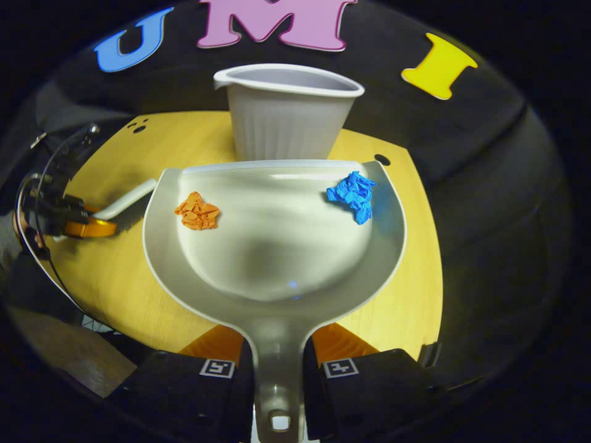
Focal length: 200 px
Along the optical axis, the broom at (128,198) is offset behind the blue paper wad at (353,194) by 83 millimetres.
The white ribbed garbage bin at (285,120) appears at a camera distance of 220 millimetres.
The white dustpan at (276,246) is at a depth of 173 millimetres.
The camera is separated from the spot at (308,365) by 72 millimetres.
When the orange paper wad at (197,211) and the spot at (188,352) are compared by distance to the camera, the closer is the spot at (188,352).
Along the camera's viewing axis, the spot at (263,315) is 124 millimetres out.
